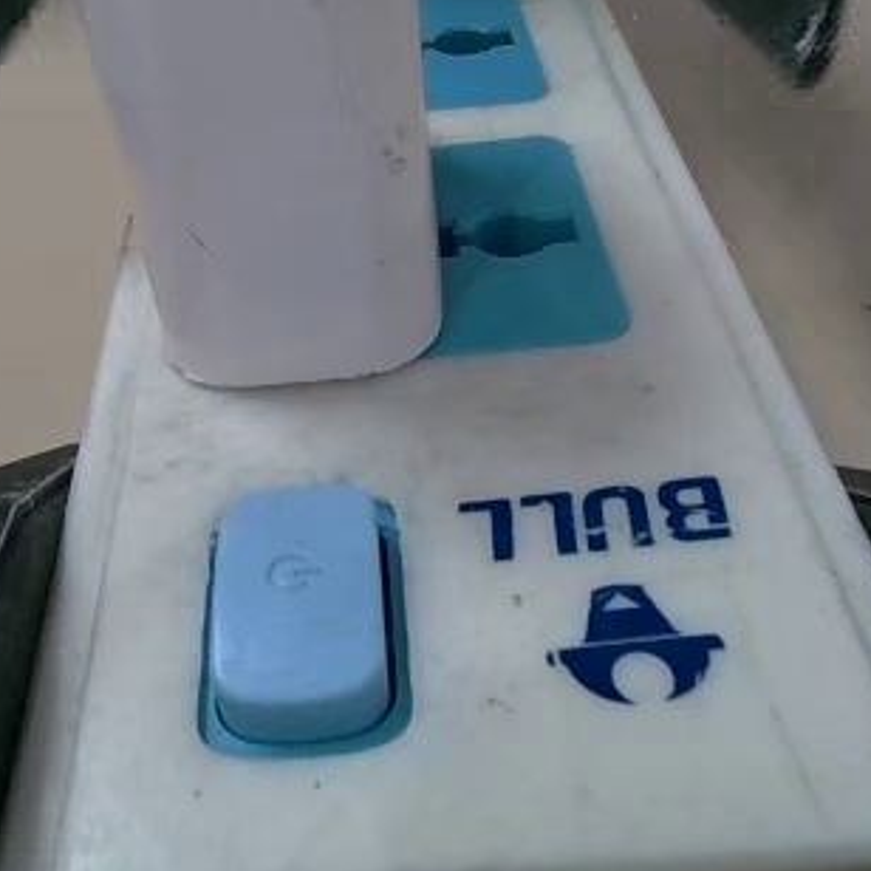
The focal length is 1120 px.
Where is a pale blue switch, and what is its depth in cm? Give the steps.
Pixel: (295, 643)
Edges: (211, 621), (386, 608)
Apparent size = sqrt((386 - 211)**2 + (621 - 608)**2) = 175 px
Real size ~ 1.1 cm
Distance = focal length * real size / apparent size = 1120 * 1.1 / 175 = 7.0 cm
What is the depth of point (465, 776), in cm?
6.4
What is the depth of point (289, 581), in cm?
7.1
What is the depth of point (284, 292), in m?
0.08
